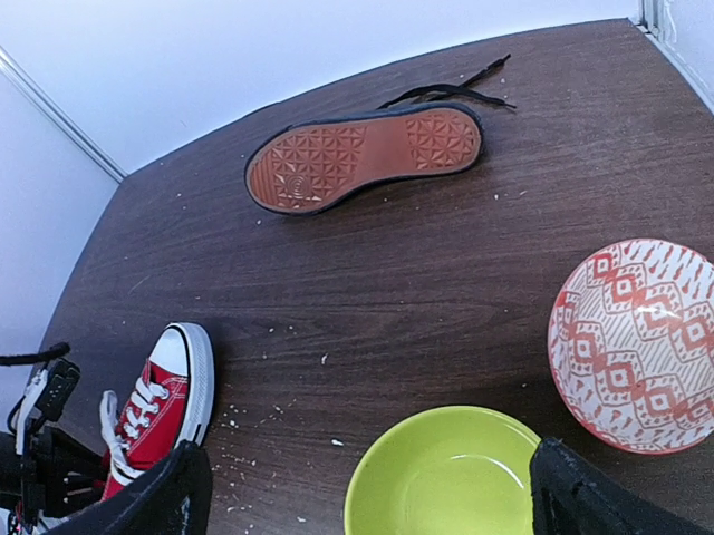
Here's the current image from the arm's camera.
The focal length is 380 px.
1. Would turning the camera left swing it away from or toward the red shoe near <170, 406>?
toward
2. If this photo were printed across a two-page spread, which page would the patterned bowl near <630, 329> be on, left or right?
right
